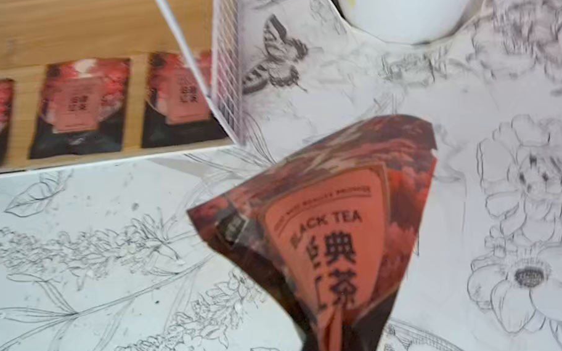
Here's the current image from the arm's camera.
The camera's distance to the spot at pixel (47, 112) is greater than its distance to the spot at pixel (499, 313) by 8 centimetres.
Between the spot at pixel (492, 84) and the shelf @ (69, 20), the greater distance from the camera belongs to the shelf @ (69, 20).
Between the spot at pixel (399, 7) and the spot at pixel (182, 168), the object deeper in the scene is the spot at pixel (182, 168).
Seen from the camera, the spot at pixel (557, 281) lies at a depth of 31 centimetres.
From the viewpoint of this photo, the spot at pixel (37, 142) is 39 centimetres away.
